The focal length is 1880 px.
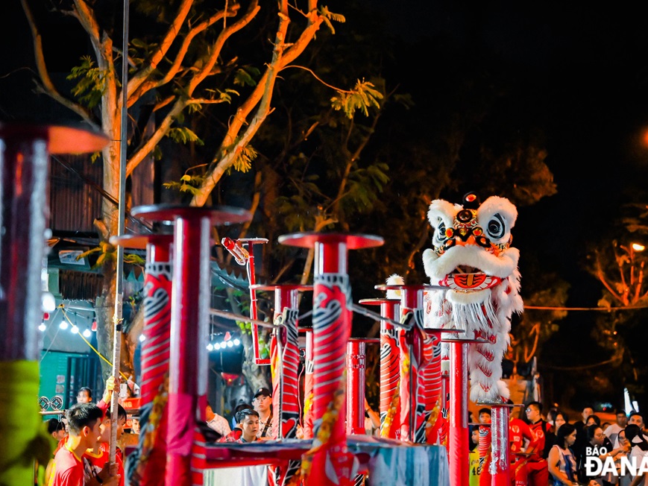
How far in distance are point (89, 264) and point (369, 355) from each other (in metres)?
12.0

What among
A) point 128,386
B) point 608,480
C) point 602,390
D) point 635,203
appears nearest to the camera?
point 128,386

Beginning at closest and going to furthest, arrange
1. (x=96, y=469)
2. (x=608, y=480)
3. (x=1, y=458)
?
(x=1, y=458) < (x=96, y=469) < (x=608, y=480)

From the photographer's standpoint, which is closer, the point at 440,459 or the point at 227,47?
the point at 440,459

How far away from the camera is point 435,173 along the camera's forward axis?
40369 mm

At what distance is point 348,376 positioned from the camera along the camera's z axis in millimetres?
17624

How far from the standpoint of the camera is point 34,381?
283 inches

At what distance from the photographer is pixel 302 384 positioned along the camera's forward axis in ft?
88.3

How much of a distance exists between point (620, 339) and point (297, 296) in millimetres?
38327

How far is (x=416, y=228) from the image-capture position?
39526 mm

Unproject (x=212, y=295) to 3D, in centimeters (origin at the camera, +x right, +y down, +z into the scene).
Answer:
(-224, 105, 3772)

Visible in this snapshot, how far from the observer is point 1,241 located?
7.13 meters

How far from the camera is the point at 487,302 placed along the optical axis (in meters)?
19.8

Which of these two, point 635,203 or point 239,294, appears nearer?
point 239,294

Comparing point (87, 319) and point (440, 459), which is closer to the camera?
point (440, 459)

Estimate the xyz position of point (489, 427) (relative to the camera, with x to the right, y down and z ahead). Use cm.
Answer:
(179, 200, 2037)

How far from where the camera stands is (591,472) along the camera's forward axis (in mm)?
24397

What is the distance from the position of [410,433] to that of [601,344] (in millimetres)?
42712

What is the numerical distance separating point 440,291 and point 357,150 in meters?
15.6

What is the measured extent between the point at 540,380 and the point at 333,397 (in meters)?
50.3

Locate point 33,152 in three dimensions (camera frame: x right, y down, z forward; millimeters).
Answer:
(-1118, -348, 7241)

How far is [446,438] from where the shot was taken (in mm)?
18060

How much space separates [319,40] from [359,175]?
318 centimetres
